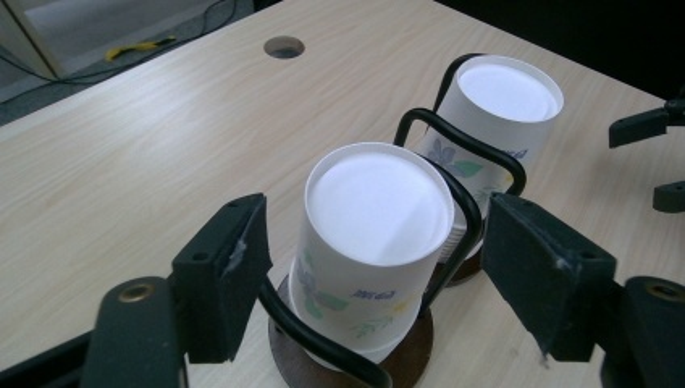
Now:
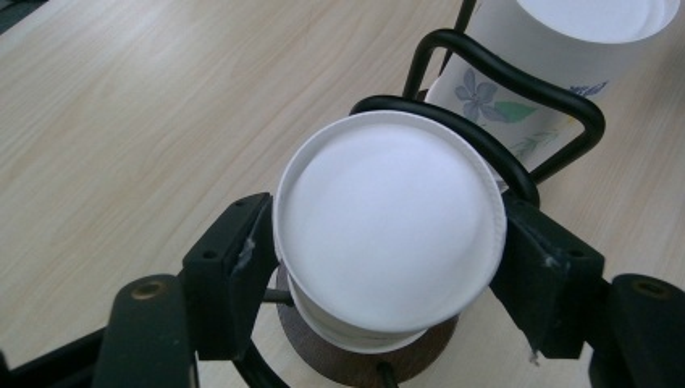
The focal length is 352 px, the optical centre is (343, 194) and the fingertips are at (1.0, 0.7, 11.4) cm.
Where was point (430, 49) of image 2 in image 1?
[410, 120]
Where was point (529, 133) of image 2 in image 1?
[480, 186]
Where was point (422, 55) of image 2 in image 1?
[404, 125]
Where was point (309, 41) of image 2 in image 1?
[317, 124]
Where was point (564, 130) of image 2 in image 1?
[506, 188]
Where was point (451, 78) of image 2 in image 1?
[425, 146]
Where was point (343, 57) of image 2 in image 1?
[343, 138]
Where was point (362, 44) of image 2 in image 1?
[359, 131]
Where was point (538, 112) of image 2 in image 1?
[485, 169]
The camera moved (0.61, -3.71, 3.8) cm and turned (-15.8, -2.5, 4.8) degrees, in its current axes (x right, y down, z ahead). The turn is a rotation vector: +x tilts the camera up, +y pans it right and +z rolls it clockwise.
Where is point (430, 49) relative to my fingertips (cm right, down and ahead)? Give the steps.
Match in image 1: (410, 120)
Lens distortion: small
Corrected for the turn = (410, 120) rotated by (15.8, 2.5, -4.8) degrees = (423, 1)
Shift in y = 1 − 49 = -48 px
Pixels from centre = 1 − 194 = -193 px
Depth = (focal length × move down − pixels from centre × move ahead) ÷ shift = (352 × (-3.71) − (-193) × 3.8) ÷ (-48) = (-1305.92 − (-733.4)) ÷ (-48) = -572.52 ÷ (-48) = 11.9 cm
Right of the camera = (x − centre x) × depth ÷ focal length = (430 − 343) × 11.9 ÷ 352 = 2.9 cm
Down from the camera = (y − centre y) × depth ÷ focal length = (49 − 194) × 11.9 ÷ 352 = -4.9 cm
From the fingertips = (right, down, depth) − fingertips = (2.9, -4.9, 11.9) − (1.0, 0.7, 11.4) = (1.9, -5.6, 0.5) cm
Would the fingertips close on that exact spot? no
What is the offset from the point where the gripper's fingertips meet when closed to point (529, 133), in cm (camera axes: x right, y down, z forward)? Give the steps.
Match in image 1: (480, 186)
Lens distortion: small
Corrected for the turn = (480, 186) rotated by (15.8, 2.5, -4.8) degrees = (500, 71)
Shift in y = 71 − 133 = -62 px
Pixels from centre = 71 − 194 = -123 px
Depth = (focal length × move down − pixels from centre × move ahead) ÷ shift = (352 × (-3.71) − (-123) × 3.8) ÷ (-62) = (-1305.92 − (-467.4)) ÷ (-62) = -838.52 ÷ (-62) = 13.5 cm
Right of the camera = (x − centre x) × depth ÷ focal length = (529 − 343) × 13.5 ÷ 352 = 7.1 cm
Down from the camera = (y − centre y) × depth ÷ focal length = (133 − 194) × 13.5 ÷ 352 = -2.3 cm
From the fingertips = (right, down, depth) − fingertips = (7.1, -2.3, 13.5) − (1.0, 0.7, 11.4) = (6.1, -3.0, 2.1) cm
Would the fingertips close on that exact spot? no
